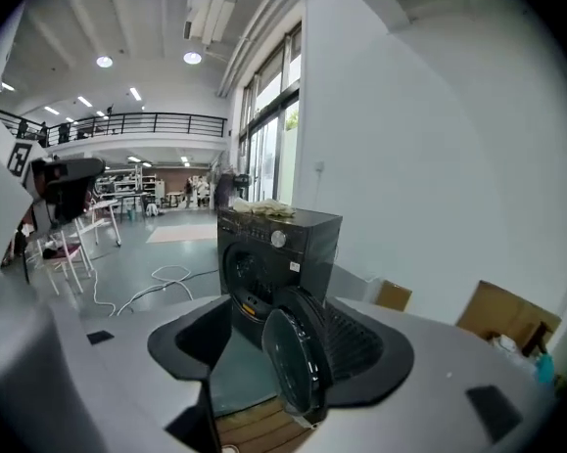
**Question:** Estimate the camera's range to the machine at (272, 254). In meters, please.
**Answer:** 0.61 meters, roughly.

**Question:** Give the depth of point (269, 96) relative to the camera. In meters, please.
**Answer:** Close to 2.70 meters.

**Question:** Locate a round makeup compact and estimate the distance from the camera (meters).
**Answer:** I don't see a round makeup compact.

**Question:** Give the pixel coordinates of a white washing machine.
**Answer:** No white washing machine in view, so I can't say.

